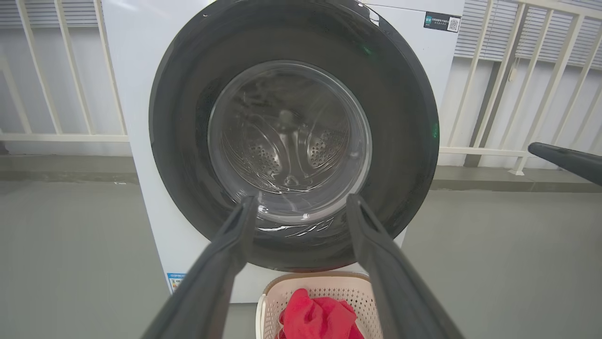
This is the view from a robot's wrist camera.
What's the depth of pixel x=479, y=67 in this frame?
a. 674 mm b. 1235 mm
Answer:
b. 1235 mm
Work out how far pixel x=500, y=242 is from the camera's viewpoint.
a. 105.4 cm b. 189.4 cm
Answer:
a. 105.4 cm
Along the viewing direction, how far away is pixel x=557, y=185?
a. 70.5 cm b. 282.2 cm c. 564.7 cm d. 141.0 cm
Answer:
d. 141.0 cm
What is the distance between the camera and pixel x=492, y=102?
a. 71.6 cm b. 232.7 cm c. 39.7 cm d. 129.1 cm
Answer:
d. 129.1 cm
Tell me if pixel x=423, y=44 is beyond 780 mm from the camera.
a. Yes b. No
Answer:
b. No
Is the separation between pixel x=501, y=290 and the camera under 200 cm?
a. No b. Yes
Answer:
b. Yes
